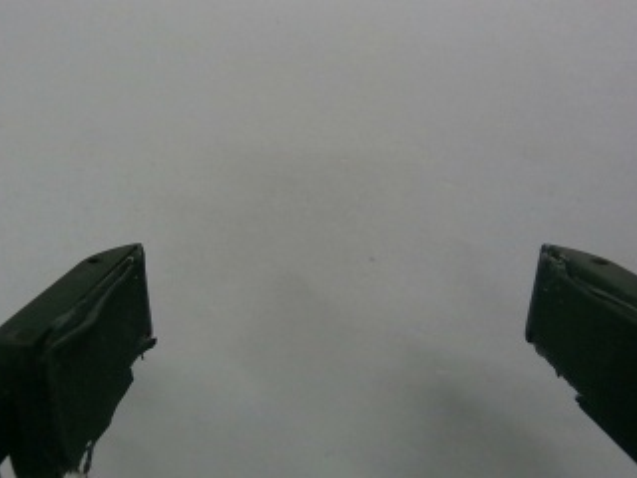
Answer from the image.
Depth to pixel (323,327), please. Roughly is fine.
13cm

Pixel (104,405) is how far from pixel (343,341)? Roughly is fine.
7cm

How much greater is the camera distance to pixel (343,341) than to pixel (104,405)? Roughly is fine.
5cm

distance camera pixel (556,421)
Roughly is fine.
12cm

